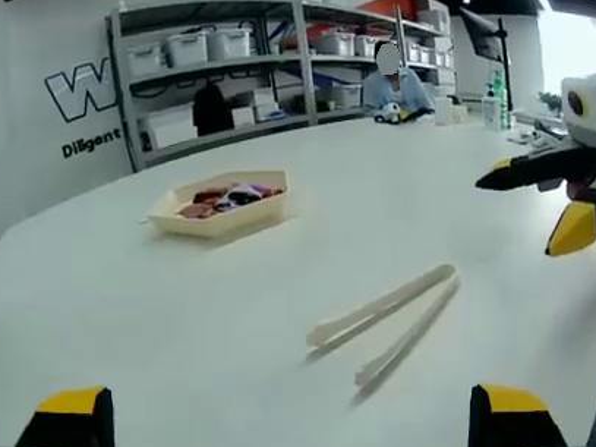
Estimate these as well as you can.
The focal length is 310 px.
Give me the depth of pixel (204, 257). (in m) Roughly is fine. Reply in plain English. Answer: Pixel (204, 257) appears at a camera distance of 0.34 m.
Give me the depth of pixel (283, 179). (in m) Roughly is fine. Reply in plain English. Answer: Pixel (283, 179) appears at a camera distance of 0.50 m.
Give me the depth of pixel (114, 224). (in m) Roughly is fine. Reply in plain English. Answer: Pixel (114, 224) appears at a camera distance of 0.50 m.
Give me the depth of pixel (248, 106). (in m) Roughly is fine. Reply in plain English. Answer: Pixel (248, 106) appears at a camera distance of 2.47 m.
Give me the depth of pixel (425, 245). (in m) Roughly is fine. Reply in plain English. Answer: Pixel (425, 245) appears at a camera distance of 0.30 m.
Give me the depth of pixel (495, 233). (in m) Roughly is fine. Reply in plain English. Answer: Pixel (495, 233) appears at a camera distance of 0.31 m.
